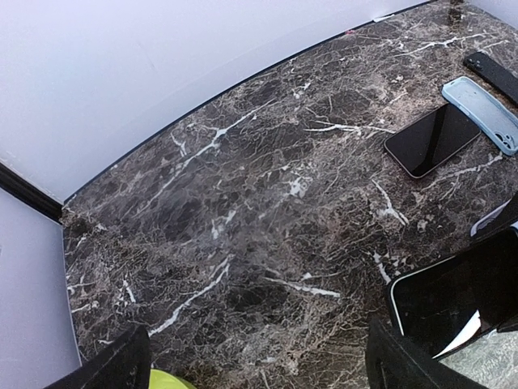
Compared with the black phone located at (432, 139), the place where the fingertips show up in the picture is lower.
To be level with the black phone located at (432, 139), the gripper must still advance 10.0 inches.
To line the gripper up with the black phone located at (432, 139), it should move 9.3 inches right and 1.1 inches up.
